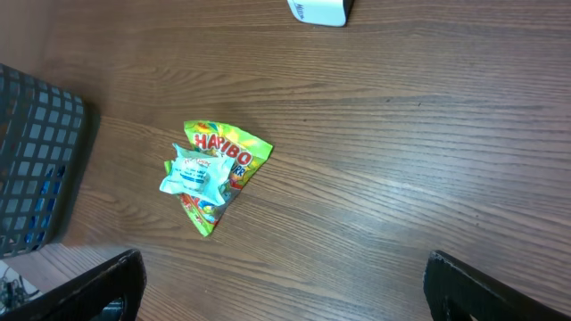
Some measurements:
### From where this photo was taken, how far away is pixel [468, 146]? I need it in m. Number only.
0.348

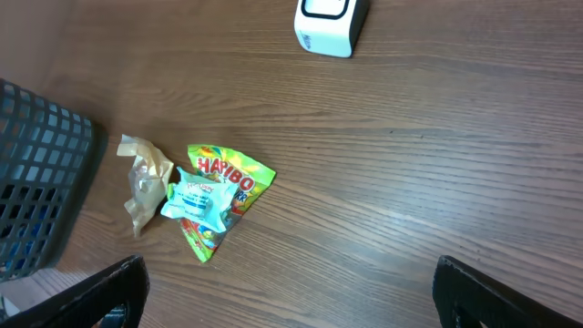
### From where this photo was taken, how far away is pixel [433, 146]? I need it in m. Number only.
0.385

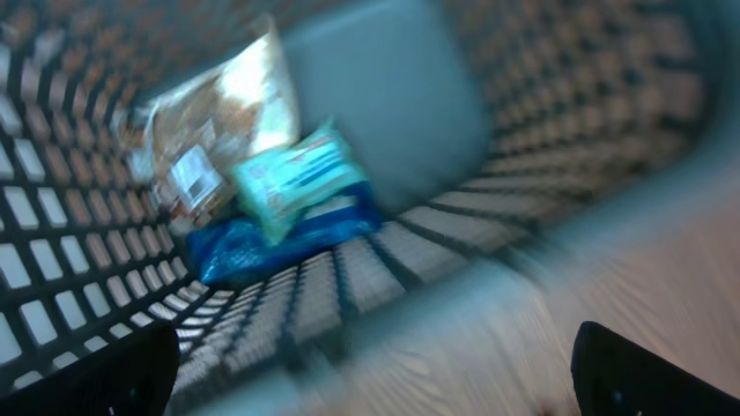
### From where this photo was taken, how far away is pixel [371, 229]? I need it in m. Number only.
0.372

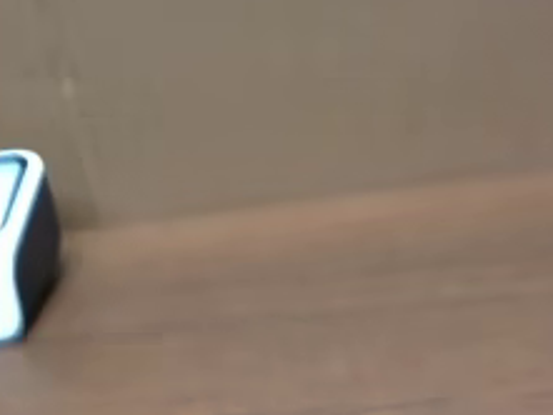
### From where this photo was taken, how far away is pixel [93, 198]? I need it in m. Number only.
0.664

